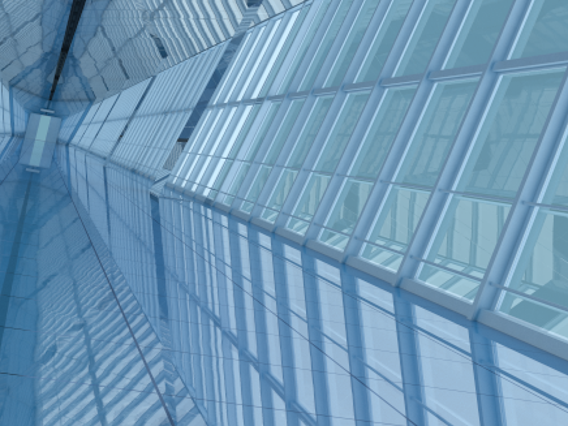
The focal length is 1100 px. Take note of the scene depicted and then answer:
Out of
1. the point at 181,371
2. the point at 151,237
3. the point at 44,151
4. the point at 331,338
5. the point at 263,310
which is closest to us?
the point at 181,371

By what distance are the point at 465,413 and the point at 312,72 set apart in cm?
2984

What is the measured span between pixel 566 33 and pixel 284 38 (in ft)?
44.9

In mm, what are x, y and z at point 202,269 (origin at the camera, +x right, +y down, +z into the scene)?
(-648, 403, 9579)

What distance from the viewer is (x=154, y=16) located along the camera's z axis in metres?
27.1

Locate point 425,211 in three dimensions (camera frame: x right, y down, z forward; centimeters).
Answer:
(137, -2, 1127)

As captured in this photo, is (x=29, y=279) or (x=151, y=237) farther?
(x=151, y=237)

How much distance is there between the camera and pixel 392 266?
94.6ft

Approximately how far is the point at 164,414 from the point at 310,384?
3.84ft

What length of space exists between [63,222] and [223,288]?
398cm

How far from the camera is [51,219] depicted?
12.0 meters

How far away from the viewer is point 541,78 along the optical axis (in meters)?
32.7

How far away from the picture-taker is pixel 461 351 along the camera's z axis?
7.28 metres

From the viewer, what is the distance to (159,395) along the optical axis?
4464 millimetres

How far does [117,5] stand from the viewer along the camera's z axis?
80.6 ft

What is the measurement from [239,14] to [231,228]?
11.9m

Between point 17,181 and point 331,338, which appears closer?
point 331,338

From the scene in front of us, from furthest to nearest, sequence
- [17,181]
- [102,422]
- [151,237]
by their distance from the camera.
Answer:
1. [17,181]
2. [151,237]
3. [102,422]

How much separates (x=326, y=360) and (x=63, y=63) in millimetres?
44005

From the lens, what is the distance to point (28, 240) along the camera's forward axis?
30.8ft

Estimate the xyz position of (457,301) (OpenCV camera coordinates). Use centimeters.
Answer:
(144, 69, 980)

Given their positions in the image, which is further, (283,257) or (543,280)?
(543,280)

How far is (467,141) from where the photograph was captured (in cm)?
1134
